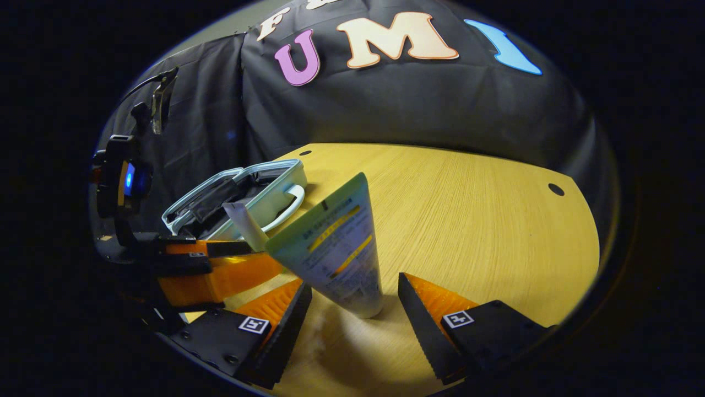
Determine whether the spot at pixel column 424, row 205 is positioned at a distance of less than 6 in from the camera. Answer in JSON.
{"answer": false}
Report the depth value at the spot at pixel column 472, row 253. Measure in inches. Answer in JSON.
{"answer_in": 7.2}
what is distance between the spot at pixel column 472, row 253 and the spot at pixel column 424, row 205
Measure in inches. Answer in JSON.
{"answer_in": 5.0}
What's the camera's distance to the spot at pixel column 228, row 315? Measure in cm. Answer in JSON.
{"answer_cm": 6.2}
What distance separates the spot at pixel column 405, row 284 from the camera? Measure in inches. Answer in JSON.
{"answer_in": 5.0}
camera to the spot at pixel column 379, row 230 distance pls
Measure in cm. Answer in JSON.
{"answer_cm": 25.9}
